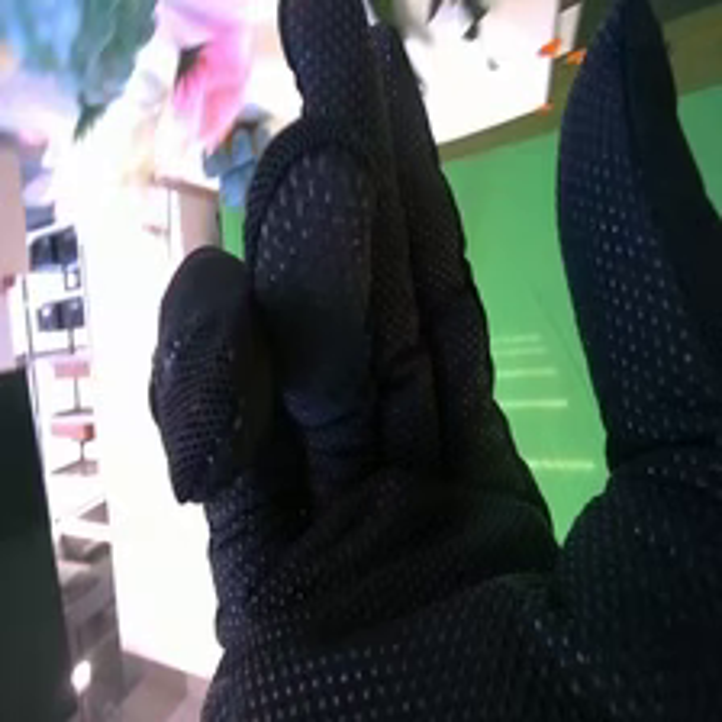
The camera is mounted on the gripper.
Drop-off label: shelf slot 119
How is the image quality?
Blurry, with an overexposed background

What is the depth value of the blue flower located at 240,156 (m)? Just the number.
0.23

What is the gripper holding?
It doesn't appear to be holding anything.

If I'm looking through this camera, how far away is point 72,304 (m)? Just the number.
4.00

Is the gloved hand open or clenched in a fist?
Partly open

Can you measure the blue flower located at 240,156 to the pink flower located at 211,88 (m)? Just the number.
0.08

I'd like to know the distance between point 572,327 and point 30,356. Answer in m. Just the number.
5.69

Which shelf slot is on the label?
Slot 119

